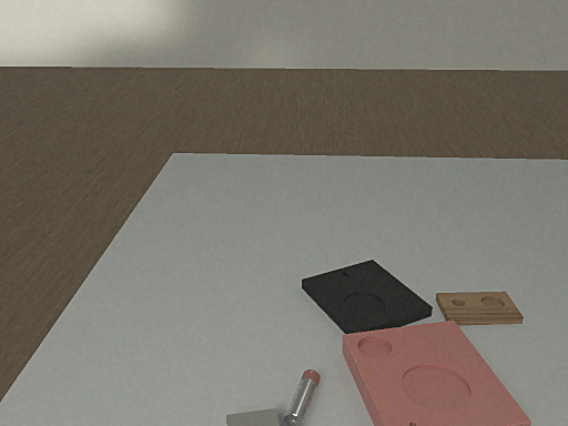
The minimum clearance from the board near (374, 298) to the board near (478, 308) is 0.011 metres.
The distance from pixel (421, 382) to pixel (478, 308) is 0.131 metres.
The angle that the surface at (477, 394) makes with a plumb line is 90 degrees.
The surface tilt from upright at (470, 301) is 89 degrees.
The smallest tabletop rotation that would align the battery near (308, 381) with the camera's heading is 18 degrees.
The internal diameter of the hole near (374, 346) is 0.028 metres.
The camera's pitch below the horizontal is 26 degrees.
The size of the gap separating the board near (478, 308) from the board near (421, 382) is 0.017 metres.
